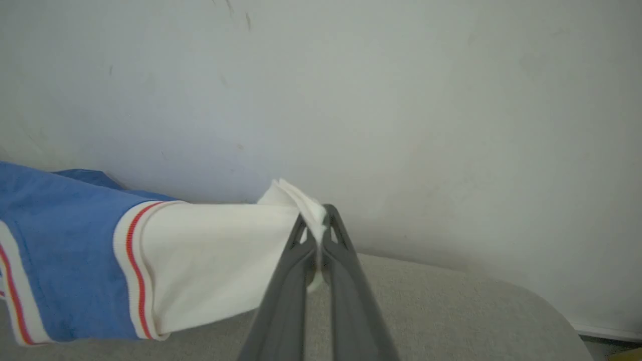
Quick one: depth of the point at (552, 233) (m)? No need to be exact. Number only. -> 0.39
Which of the point at (463, 162) and the point at (131, 349) is the camera farther from? -> point at (463, 162)
Less than 0.1 m from the camera: is that where the point at (404, 44) is? -> no
When you look at this photo, can you tell me which of the two, the point at (482, 259) or the point at (452, 59), is positioned farther away from the camera that took it? -> point at (482, 259)
